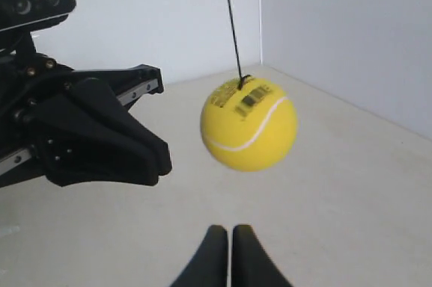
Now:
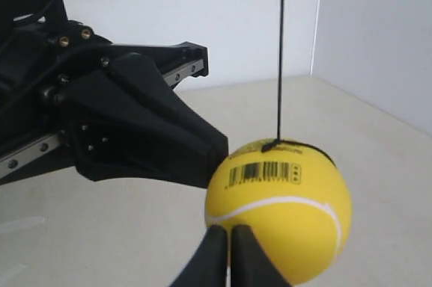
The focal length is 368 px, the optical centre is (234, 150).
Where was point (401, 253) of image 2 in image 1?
[336, 216]
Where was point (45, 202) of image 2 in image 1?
[16, 211]
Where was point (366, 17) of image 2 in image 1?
[302, 7]
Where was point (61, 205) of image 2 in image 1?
[32, 213]
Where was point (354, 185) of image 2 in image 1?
[299, 163]
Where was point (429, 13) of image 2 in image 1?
[353, 1]
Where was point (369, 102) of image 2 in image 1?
[314, 86]
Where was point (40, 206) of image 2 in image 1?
[12, 216]
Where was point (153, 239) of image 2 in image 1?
[121, 232]
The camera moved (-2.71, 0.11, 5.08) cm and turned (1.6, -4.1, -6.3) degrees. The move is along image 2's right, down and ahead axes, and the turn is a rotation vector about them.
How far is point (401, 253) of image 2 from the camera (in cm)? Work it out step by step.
Same point in image 1: (336, 216)
Lens distortion: small
With the camera's turn undone = (336, 216) rotated by (-1.6, 4.1, 6.3) degrees = (357, 241)
Parallax in x = 357 - 401 = -44 px
Pixels from centre = 357 - 234 = 123 px
Depth = (focal length · move right - pixels from centre · move ahead) / parallax = (368 · (-2.71) - 123 · 5.08) / (-44) = (-997.28 - 624.84) / (-44) = -1622.12 / (-44) = 36.9 cm
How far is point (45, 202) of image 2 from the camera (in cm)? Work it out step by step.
Same point in image 1: (16, 211)
Lens distortion: small
With the camera's turn undone = (16, 211) rotated by (-1.6, 4.1, 6.3) degrees = (44, 197)
Parallax in y = 197 - 202 = -5 px, too small to triangulate
Depth ≈ 46.1 cm
